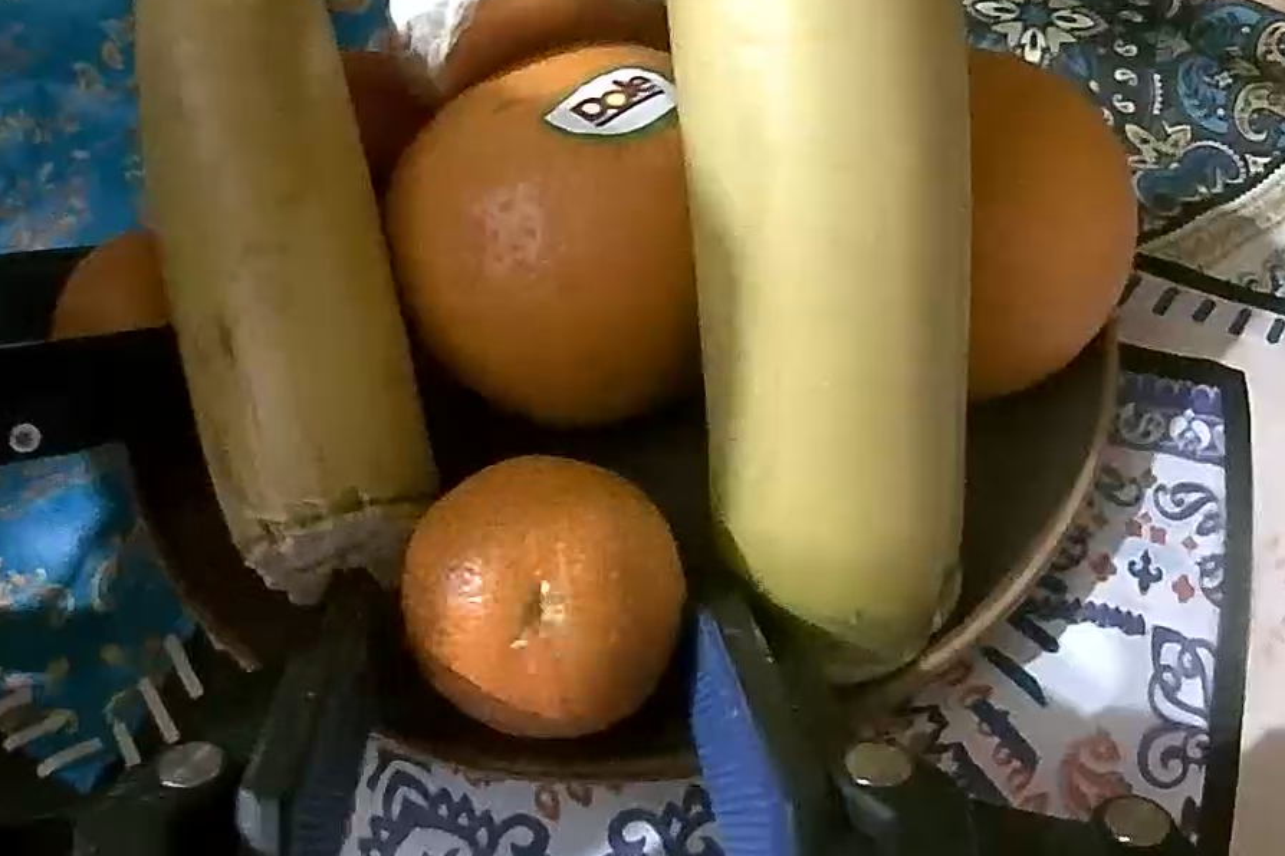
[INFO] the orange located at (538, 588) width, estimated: 3 centimetres
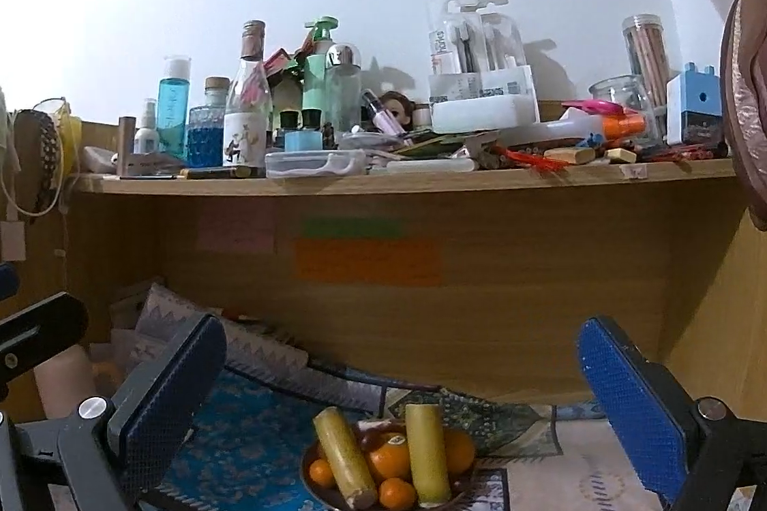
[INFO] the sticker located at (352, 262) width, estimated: 6 centimetres
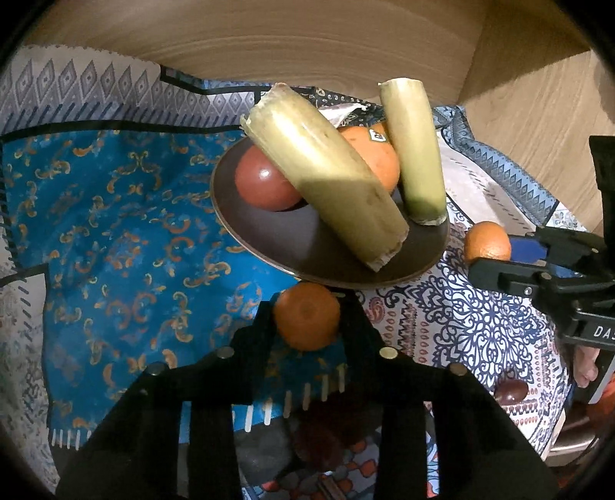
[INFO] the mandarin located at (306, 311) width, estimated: 3 centimetres
